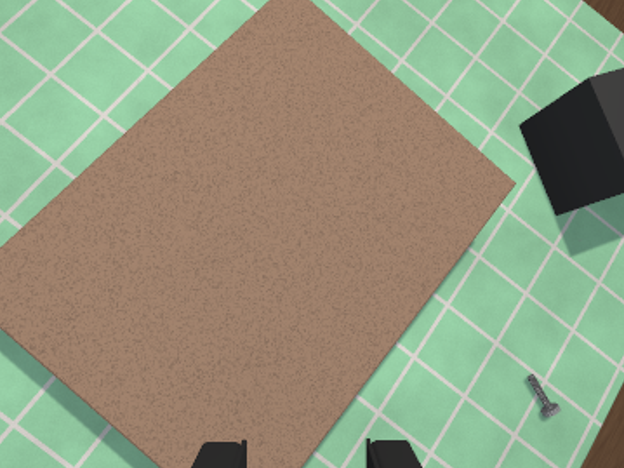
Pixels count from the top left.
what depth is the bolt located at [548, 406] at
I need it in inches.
10.4 in
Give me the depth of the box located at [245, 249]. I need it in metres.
0.205 m
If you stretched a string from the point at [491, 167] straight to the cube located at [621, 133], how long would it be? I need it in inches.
2.7 in
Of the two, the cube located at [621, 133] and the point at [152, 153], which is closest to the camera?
the point at [152, 153]
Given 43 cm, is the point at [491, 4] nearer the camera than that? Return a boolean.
true
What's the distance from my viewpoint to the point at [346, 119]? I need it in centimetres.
22.5 cm
